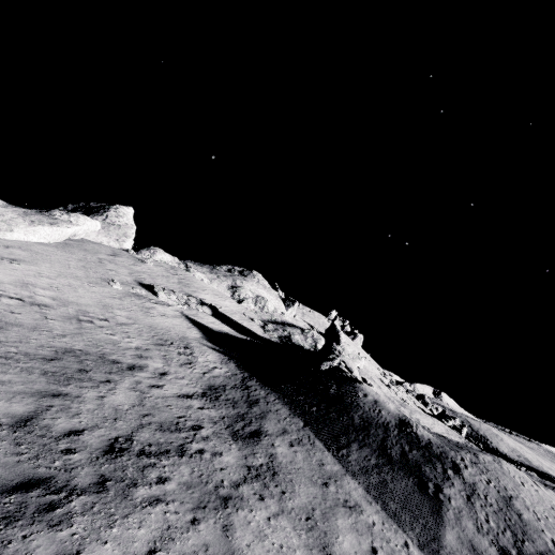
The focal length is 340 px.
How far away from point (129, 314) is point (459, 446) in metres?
19.7

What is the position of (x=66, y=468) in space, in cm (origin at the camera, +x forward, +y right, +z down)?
(738, -448, 406)

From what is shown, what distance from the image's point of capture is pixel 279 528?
8.38 m

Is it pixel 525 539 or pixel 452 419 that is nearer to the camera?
pixel 525 539

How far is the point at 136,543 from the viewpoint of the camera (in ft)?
20.2

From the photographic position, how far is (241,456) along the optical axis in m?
11.3

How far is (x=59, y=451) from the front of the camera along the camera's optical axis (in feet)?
25.8

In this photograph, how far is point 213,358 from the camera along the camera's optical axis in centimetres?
2078

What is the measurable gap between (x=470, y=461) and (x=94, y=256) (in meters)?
29.4

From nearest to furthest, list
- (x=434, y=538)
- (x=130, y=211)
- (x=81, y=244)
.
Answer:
1. (x=434, y=538)
2. (x=81, y=244)
3. (x=130, y=211)

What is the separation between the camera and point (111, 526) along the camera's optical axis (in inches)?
248

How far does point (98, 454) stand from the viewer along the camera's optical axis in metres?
8.33

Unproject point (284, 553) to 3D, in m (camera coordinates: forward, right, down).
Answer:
(7.60, 0.14, 5.91)

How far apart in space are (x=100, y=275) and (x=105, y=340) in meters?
10.6

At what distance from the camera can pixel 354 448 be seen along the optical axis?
14463 mm

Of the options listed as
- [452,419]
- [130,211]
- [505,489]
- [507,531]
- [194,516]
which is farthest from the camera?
[452,419]

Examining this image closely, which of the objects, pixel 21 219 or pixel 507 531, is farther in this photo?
pixel 21 219

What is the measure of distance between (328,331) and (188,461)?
71.0ft

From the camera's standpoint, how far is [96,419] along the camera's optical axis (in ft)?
32.3

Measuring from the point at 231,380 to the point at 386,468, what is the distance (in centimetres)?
830

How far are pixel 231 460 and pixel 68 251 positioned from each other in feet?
76.6

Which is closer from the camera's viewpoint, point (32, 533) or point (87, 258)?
point (32, 533)

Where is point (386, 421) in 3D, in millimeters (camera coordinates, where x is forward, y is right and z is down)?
(17287, 5329, 7090)
